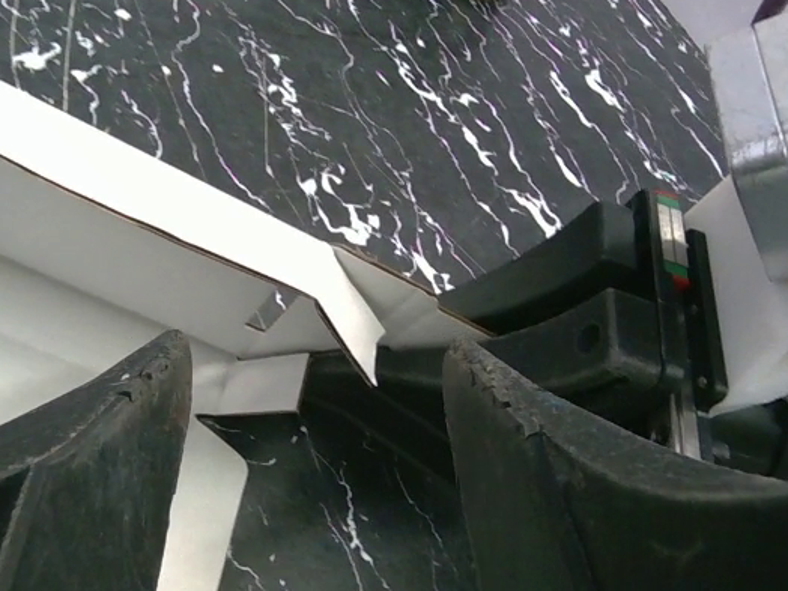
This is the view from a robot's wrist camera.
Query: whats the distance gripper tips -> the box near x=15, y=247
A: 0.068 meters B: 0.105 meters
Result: B
